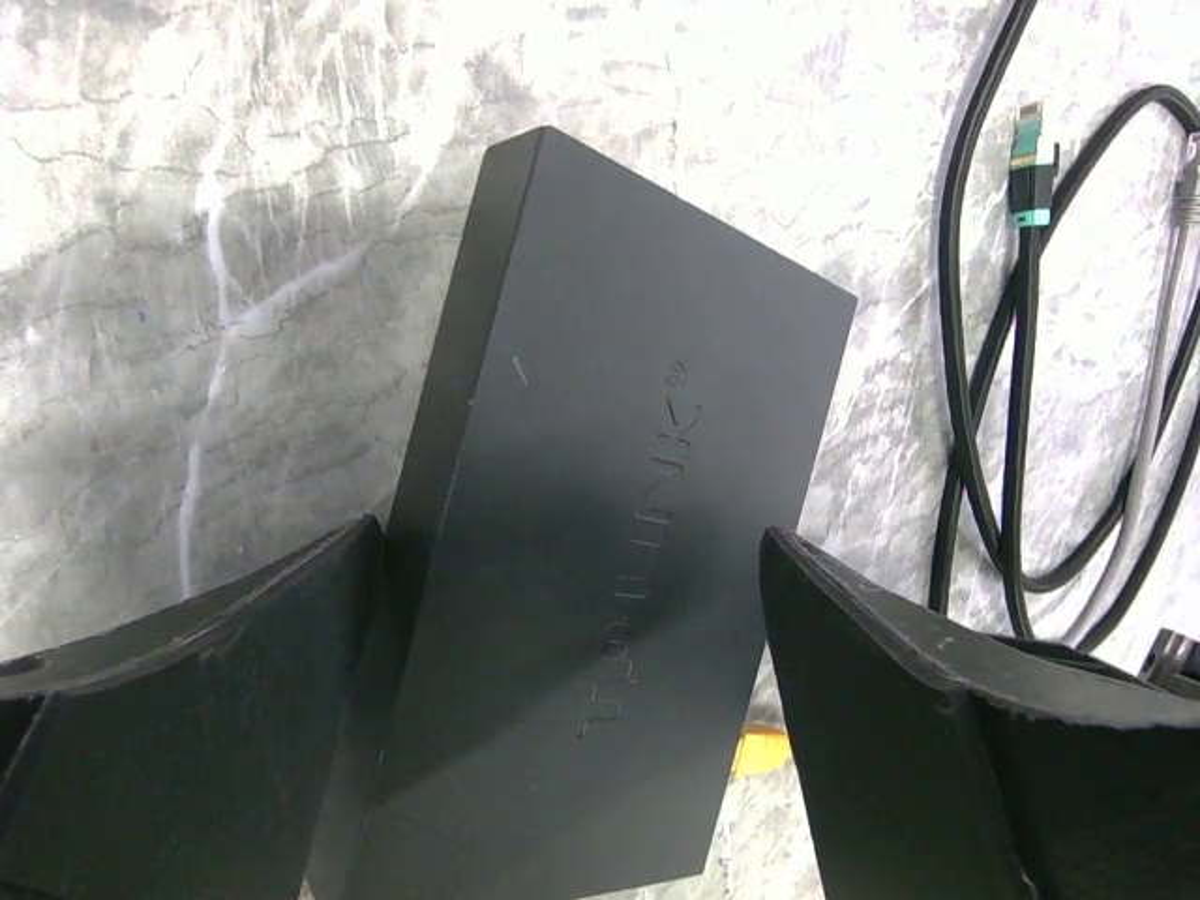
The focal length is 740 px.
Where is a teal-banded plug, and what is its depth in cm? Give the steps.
Position in the image: (1035, 158)
Edges: (1034, 104), (1034, 225)
Size in pixels = 225 − 104 = 121 px
Physical size ≈ 4.3 cm
Distance = focal length × physical size ÷ size in pixels = 740 × 4.3 ÷ 121 = 26.3 cm
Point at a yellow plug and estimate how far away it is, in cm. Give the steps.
Position in the image: (764, 750)
Edges: (761, 726), (761, 773)
Size in pixels = 773 − 726 = 47 px
Physical size ≈ 1.3 cm
Distance = focal length × physical size ÷ size in pixels = 740 × 1.3 ÷ 47 = 20.5 cm
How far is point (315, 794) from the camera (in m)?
0.118
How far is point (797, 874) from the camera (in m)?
0.264
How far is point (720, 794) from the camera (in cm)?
19.1
